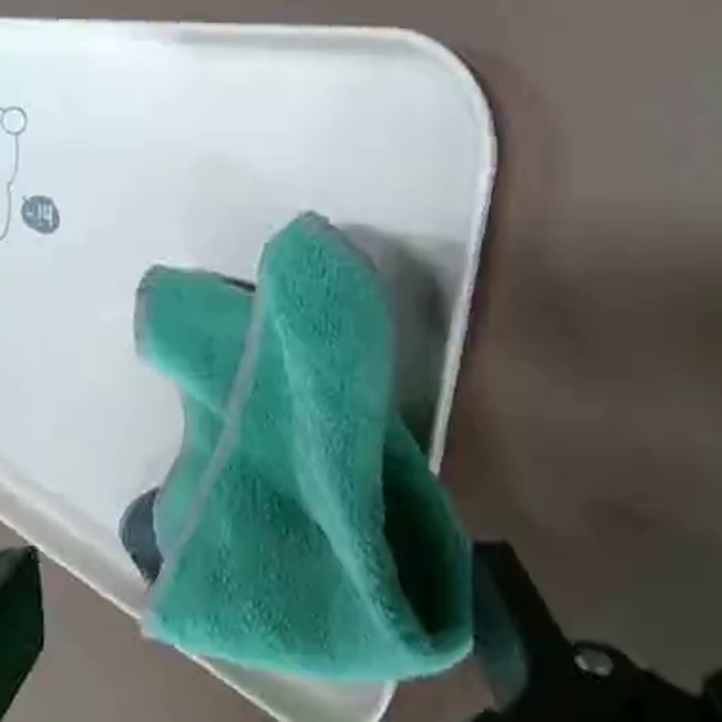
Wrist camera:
How far must I push the gripper forward so the fingertips line up with the green cloth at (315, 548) (mm)? Leave out the unit.
29

